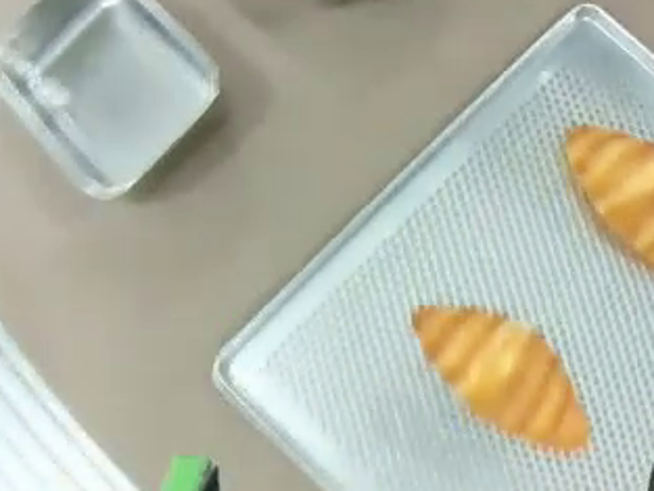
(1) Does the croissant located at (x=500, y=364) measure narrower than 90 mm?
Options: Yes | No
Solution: Yes
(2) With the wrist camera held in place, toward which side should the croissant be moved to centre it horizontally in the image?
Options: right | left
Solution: left
